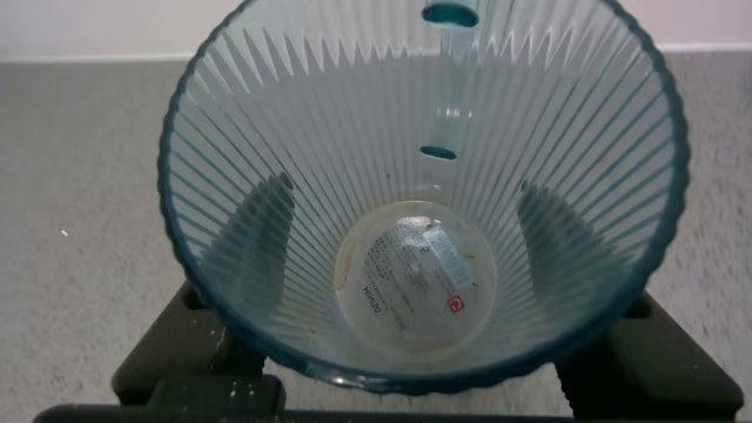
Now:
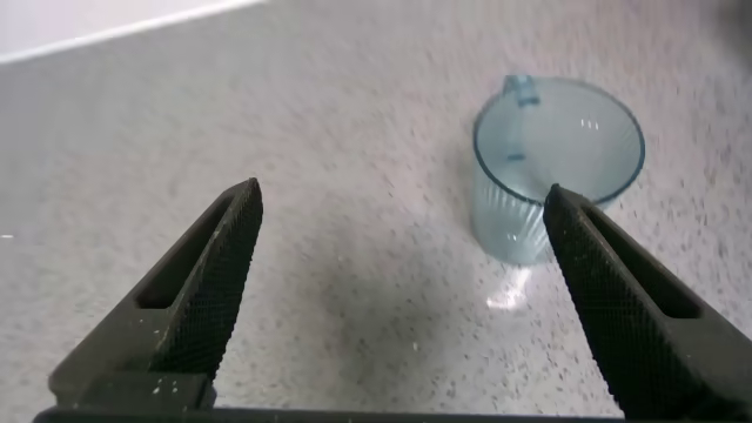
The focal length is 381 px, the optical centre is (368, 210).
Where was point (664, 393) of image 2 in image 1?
on the gripper
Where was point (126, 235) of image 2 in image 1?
[145, 285]
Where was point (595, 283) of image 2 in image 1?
on the gripper
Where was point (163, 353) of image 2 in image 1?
on the gripper
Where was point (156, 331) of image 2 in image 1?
on the gripper
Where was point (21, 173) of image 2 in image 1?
[102, 185]
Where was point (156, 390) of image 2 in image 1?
on the gripper
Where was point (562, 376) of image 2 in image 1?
out of view
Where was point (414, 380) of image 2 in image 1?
out of view
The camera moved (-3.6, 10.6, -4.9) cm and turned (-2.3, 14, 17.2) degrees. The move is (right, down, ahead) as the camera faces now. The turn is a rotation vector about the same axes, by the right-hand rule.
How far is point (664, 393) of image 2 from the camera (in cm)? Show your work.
In image 1: it moves with the camera, so can't triangulate
Depth ≈ 7.0 cm
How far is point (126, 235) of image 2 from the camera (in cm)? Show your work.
In image 1: (145, 285)
Lens distortion: small
With the camera's turn undone = (145, 285) rotated by (2.3, -14, -17.2) degrees = (40, 371)
Parallax in y = 371 − 235 = 136 px
Pixels from centre = 371 − 210 = 161 px
Depth = (focal length × move down − pixels from centre × move ahead) / parallax = (381 × 10.6 − 161 × (-4.9)) / 136 = (4038.6 − (-788.9)) / 136 = 4827.5 / 136 = 35.5 cm
